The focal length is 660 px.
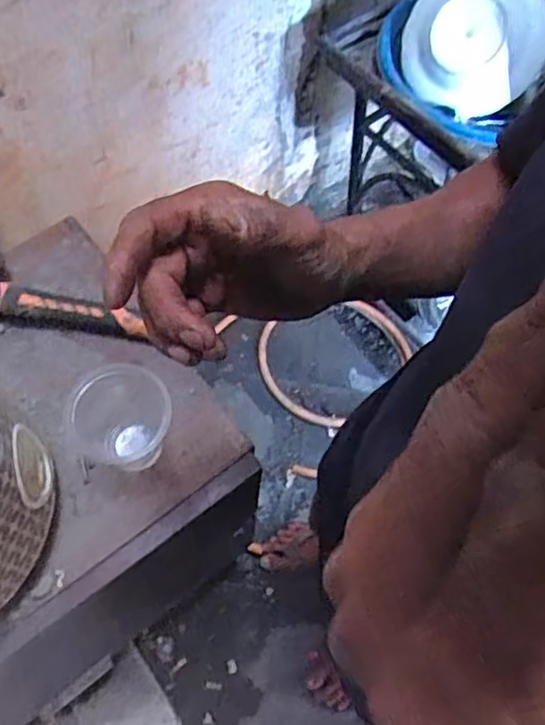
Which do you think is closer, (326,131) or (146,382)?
(146,382)

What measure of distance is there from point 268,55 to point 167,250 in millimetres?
1037

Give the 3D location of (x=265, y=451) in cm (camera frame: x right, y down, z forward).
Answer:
(-1.6, 20.1, 149.2)

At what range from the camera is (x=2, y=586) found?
538 mm

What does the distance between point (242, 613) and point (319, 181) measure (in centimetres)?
111.2

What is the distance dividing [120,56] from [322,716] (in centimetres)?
122.7

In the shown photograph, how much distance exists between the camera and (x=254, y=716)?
126.8cm

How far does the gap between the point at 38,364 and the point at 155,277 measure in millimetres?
410

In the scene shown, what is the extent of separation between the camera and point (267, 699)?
128.6cm

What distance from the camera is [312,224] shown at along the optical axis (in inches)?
12.96

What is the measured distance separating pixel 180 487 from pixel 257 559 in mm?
802

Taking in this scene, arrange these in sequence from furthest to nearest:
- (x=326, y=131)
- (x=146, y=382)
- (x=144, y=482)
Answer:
1. (x=326, y=131)
2. (x=144, y=482)
3. (x=146, y=382)

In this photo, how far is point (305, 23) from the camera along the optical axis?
1.271 metres

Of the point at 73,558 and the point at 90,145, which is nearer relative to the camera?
the point at 73,558

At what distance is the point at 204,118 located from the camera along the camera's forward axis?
48.40 inches

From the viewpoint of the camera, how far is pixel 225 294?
1.268 ft

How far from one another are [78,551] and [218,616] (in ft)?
2.691

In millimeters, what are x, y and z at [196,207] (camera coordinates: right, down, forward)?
(-39, -79, 337)

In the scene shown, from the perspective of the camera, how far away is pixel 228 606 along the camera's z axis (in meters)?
1.372

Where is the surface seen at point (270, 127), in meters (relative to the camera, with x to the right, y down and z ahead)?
(-0.004, -0.502, 1.416)

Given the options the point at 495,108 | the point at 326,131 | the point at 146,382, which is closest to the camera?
the point at 146,382

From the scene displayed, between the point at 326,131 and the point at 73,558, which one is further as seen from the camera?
the point at 326,131

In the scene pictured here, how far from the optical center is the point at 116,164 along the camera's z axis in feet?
3.802
